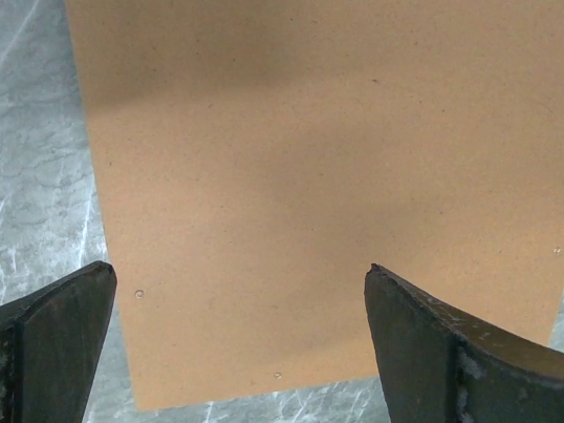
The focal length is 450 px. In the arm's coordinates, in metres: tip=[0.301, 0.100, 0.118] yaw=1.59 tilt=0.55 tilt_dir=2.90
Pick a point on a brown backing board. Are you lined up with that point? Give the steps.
Brown backing board: pixel (347, 112)
Going straight down, the gripper lands at: (215, 182)
Offset right in the image ≈ 0.072 m
Offset up in the image ≈ 0.037 m
Image right, in the arm's axes = (cos(yaw), sin(yaw)) = (cos(1.59), sin(1.59)) = (-0.019, 1.000)
Image up, in the arm's axes = (-sin(yaw), cos(yaw)) = (-1.000, -0.019)
Move = offset right · image right + offset up · image up = 0.072 · (-0.019, 1.000) + 0.037 · (-1.000, -0.019) = (-0.038, 0.071) m
New position = tip + move = (0.301, 0.100) + (-0.038, 0.071) = (0.263, 0.171) m
Distance to move = √((-0.038)² + 0.071²) = 0.081 m
Lined up (within 0.02 m)? 0.081 ≥ 0.02, so no
